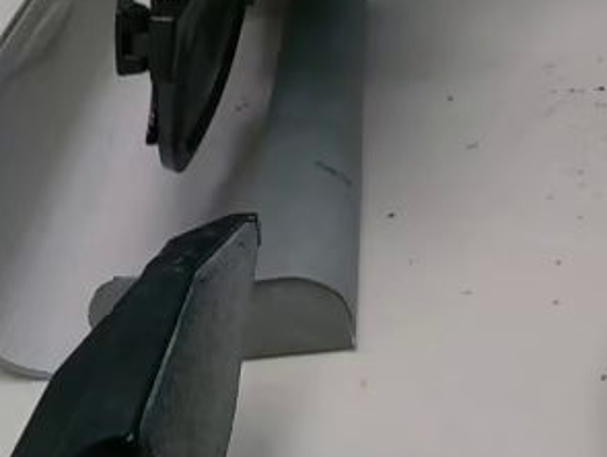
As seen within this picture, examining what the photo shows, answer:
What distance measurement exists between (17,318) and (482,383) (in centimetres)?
10.6

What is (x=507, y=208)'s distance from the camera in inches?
7.65

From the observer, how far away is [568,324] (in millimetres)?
167

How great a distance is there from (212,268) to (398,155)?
4.76 inches

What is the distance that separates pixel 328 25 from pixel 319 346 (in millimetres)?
99

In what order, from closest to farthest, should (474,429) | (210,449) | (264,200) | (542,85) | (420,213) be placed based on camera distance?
(210,449) → (474,429) → (264,200) → (420,213) → (542,85)

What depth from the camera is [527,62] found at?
0.765 ft

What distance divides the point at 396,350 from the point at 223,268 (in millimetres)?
74

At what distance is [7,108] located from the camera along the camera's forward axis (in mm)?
200

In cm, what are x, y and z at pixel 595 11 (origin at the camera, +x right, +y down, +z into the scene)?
(9.4, -7.0, 24.4)

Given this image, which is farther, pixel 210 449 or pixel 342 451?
pixel 342 451

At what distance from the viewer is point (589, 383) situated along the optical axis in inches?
6.14

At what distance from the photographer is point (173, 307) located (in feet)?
0.31

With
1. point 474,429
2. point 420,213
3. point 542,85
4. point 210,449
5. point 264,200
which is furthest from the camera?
point 542,85

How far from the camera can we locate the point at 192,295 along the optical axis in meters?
0.10

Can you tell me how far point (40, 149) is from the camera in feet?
0.70

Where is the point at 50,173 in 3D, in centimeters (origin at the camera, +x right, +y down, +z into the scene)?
(-6.6, -1.5, 22.1)

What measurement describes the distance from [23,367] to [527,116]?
0.463ft

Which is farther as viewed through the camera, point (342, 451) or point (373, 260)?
point (373, 260)

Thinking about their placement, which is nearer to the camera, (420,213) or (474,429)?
(474,429)

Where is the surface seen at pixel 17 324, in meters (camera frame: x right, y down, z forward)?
(-0.064, 0.021, 0.193)

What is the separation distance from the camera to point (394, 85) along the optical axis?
241mm

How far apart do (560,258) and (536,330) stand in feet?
0.07
